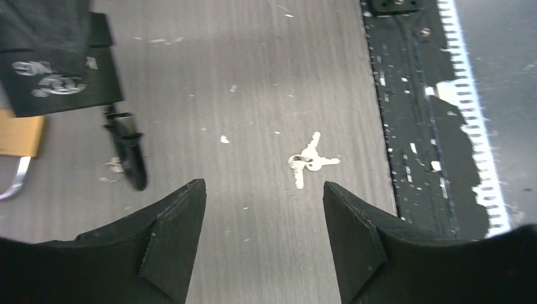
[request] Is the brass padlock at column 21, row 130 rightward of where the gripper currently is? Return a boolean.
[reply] False
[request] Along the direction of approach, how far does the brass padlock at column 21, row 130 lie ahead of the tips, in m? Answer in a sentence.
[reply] Only counting the approach direction, the brass padlock at column 21, row 130 is forward of the fingertip plane by 0.130 m.
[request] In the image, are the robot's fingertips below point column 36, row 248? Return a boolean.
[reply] False.
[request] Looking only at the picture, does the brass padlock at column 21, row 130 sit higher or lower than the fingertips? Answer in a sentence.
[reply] In the picture, the brass padlock at column 21, row 130 appears higher than the fingertips.
